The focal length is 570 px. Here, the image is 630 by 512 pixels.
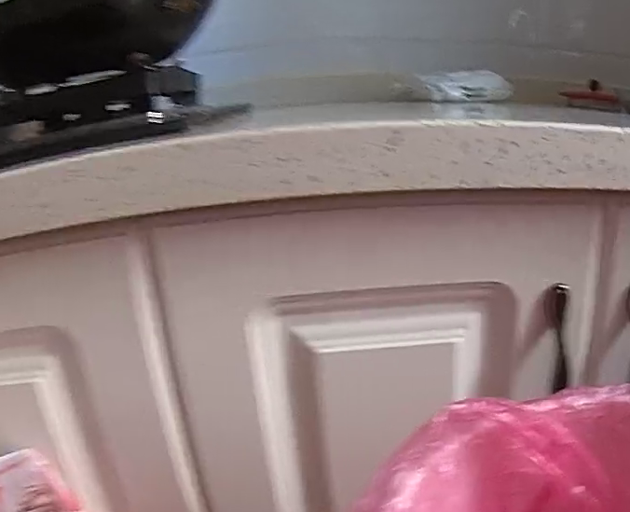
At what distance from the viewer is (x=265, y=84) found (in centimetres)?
85.4

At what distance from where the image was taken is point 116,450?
38.5cm

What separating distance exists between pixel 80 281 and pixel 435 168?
0.225 meters

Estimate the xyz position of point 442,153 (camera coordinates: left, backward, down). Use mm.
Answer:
(-66, -301, -56)

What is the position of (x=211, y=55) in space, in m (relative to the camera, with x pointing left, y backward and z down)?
(0.166, -0.842, -0.311)

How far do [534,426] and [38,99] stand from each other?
53.2 centimetres

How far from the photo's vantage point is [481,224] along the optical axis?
0.339 m

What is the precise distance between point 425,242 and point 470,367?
0.098 meters

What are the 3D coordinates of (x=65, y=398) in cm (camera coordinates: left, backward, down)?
(18.1, -37.5, 9.2)

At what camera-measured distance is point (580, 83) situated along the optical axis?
0.844 meters

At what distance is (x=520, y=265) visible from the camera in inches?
13.74

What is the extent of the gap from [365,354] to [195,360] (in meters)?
0.112

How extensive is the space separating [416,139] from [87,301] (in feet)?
0.732

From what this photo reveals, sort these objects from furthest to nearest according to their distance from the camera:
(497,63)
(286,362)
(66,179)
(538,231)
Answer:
1. (497,63)
2. (286,362)
3. (538,231)
4. (66,179)

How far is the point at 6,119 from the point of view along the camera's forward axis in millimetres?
517

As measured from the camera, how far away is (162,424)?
37.9cm

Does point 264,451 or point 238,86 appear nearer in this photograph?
point 264,451

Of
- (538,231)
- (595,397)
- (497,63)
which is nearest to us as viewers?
(595,397)

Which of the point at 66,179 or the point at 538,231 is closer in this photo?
the point at 66,179

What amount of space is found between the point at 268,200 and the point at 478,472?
0.187 metres

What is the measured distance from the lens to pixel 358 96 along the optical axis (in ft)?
2.826

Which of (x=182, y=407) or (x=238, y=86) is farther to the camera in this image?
(x=238, y=86)

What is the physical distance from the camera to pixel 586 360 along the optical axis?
37.2 centimetres
